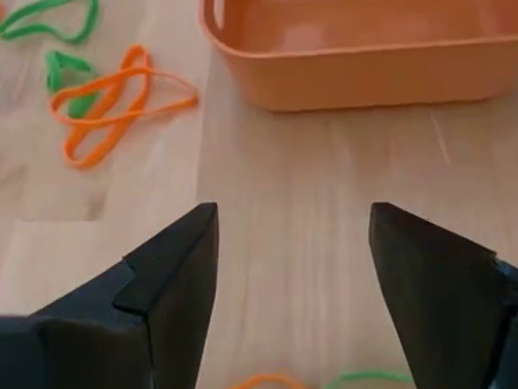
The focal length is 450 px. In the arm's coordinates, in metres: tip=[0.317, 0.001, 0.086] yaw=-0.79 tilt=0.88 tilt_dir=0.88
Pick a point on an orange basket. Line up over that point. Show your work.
Orange basket: at (396, 11)
Going straight down, the gripper lands at: (305, 304)
Offset right in the image: about 0.060 m
Offset up in the image: about 0.153 m
Image right, in the arm's axes = (cos(yaw), sin(yaw)) = (cos(-0.79), sin(-0.79)) = (0.704, -0.710)
Image up, in the arm's axes = (-sin(yaw), cos(yaw)) = (0.710, 0.704)
Move = offset right * image right + offset up * image up = 0.060 * (0.704, -0.710) + 0.153 * (0.710, 0.704) = (0.151, 0.065) m
Target = tip + move = (0.317, 0.001) + (0.151, 0.065) = (0.468, 0.066) m
Length of the move = sqrt(0.151^2 + 0.065^2) = 0.164 m
Already lined up (within 0.02 m)? 0.164 >= 0.02, so no
